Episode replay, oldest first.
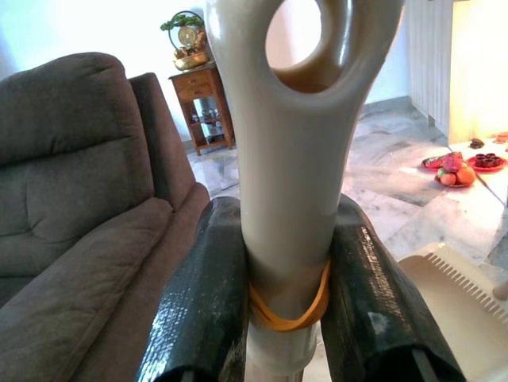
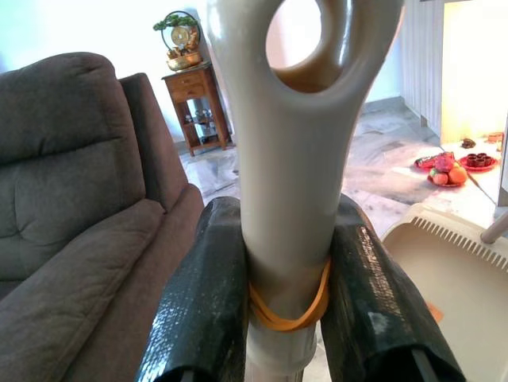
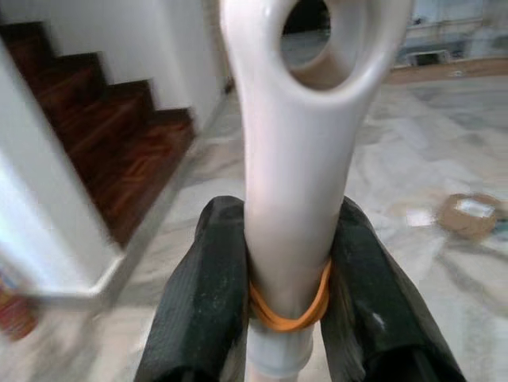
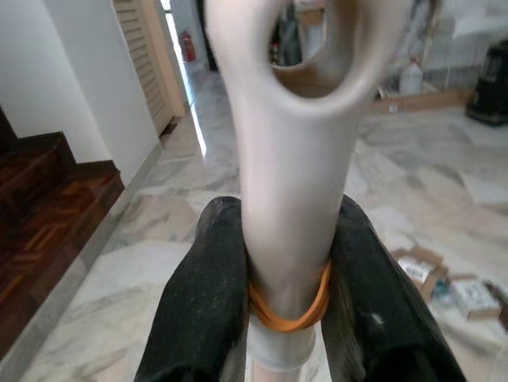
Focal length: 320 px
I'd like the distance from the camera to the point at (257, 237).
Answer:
66 mm or so.
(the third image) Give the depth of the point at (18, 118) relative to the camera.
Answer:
Somewhere near 791 mm.
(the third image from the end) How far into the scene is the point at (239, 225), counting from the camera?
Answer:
72 mm, roughly.
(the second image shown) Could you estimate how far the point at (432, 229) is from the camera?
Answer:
The camera is 448 mm from the point at (432, 229).
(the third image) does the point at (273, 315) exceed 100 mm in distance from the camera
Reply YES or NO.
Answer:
NO
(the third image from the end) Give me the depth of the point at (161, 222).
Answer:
Looks like 889 mm.
